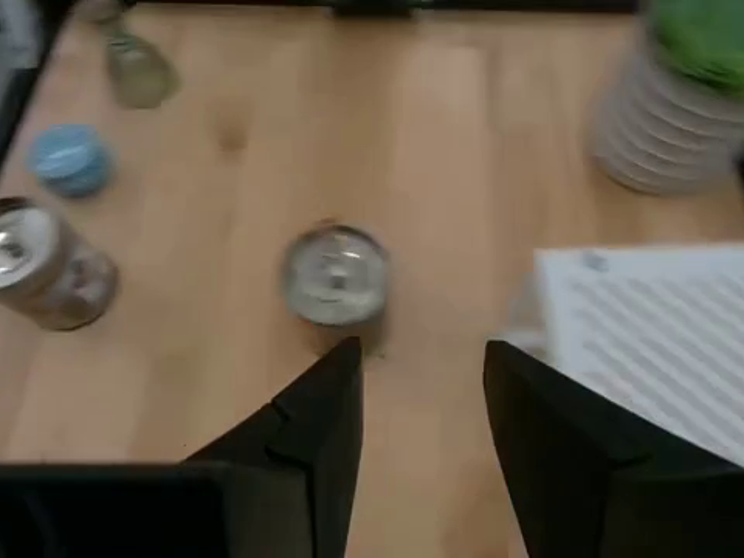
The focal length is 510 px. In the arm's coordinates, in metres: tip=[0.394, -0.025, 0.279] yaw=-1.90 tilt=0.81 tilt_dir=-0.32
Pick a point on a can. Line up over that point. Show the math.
Can: pixel (28, 262)
Spot straight below the gripper: (401, 473)
Error right in the image ≈ -0.254 m
Error up in the image ≈ 0.127 m
Image right, in the arm's axes = (cos(yaw), sin(yaw)) = (cos(-1.90), sin(-1.90)) = (-0.323, -0.946)
Image up, in the arm's axes = (-sin(yaw), cos(yaw)) = (0.946, -0.323)
Move = error right × image right + error up × image up = -0.254 × (-0.323, -0.946) + 0.127 × (0.946, -0.323) = (0.202, 0.199) m
Target = tip + move = (0.394, -0.025) + (0.202, 0.199) = (0.596, 0.174) m
Distance to move = √(0.202² + 0.199²) = 0.284 m
Lined up already (within 0.02 m)? 0.284 ≥ 0.02, so no
